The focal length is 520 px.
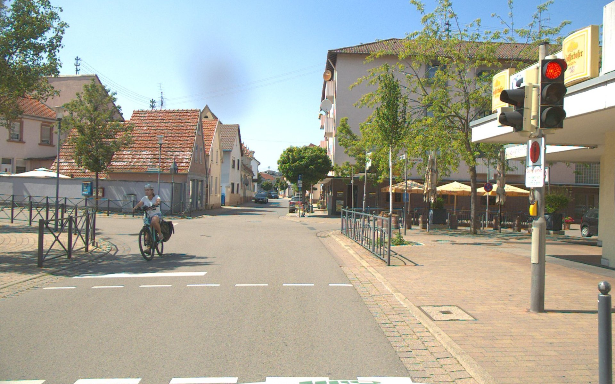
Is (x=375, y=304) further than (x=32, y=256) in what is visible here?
No

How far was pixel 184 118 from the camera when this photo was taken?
4048 centimetres

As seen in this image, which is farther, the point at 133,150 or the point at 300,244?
the point at 133,150

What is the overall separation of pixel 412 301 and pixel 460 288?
4.19 feet

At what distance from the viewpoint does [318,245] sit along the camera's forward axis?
15.6 m

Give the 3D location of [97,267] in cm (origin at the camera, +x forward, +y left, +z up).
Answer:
(1112, 463, -160)

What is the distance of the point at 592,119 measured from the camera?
932cm

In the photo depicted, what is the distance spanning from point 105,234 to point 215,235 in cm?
440

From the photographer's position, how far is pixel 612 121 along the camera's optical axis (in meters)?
9.48

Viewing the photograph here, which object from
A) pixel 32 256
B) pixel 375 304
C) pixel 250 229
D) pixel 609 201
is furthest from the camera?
pixel 250 229

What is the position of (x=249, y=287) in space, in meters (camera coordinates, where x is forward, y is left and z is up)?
(8.04, 0.98, -1.46)

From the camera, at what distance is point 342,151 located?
1595 inches

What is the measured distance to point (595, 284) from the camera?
8.23 m

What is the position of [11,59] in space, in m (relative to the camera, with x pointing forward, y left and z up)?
(11.17, 6.50, 2.66)

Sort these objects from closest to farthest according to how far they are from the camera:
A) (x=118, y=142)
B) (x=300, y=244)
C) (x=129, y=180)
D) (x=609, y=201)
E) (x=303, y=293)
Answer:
(x=303, y=293)
(x=609, y=201)
(x=300, y=244)
(x=118, y=142)
(x=129, y=180)

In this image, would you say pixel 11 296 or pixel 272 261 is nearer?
pixel 11 296

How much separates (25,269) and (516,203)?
1471 inches

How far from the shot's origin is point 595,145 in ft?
42.9

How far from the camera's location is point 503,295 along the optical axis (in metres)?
7.34

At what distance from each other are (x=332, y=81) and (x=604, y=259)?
106 feet

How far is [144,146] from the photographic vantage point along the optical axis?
3961 cm

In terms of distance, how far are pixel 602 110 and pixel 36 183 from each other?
118 feet

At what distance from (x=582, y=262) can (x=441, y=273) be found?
3886mm
